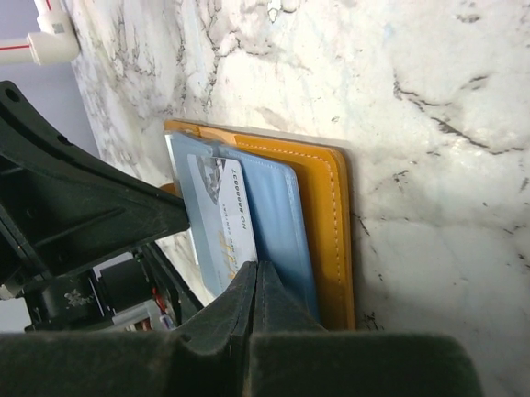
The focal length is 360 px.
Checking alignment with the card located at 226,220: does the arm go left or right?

left

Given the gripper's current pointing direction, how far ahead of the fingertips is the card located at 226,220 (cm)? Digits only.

2.3

